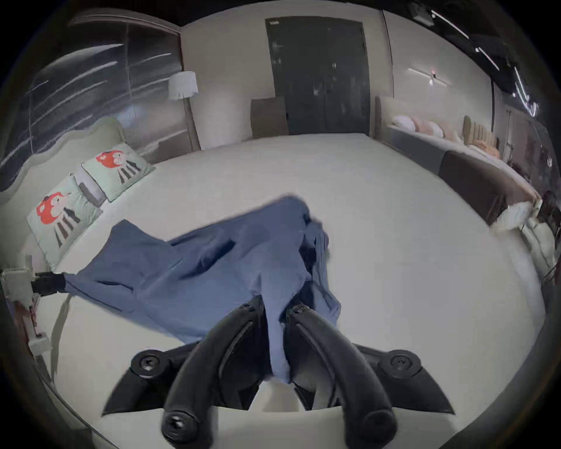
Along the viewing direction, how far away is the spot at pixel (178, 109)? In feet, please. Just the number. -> 5.7
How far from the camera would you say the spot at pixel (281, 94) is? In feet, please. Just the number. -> 6.3
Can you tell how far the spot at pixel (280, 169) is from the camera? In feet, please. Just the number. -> 1.6
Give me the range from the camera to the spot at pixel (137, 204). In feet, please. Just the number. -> 1.5
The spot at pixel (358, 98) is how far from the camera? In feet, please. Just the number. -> 6.1
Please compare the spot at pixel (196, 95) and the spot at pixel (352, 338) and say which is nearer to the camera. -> spot at pixel (352, 338)
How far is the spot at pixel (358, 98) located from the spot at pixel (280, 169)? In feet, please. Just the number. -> 8.4
